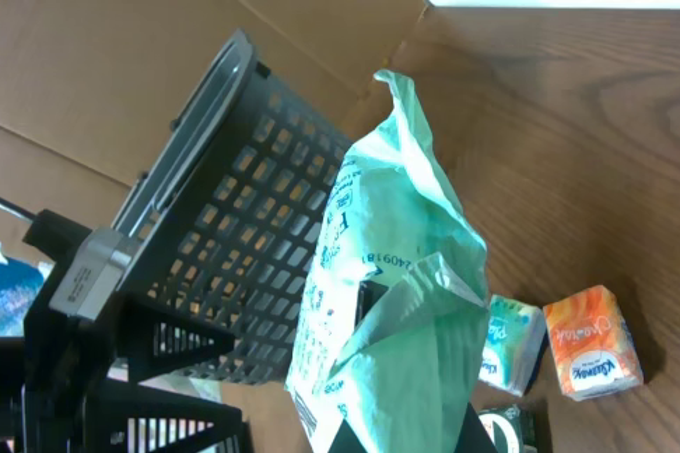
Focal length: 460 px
Please compare the pale green wipes packet at x=384, y=372 and the orange tissue pack and say which is nearer to the camera.
The pale green wipes packet.
The orange tissue pack less wide than 4 in? (yes/no)
Yes.
how long is the orange tissue pack
3.0 in.
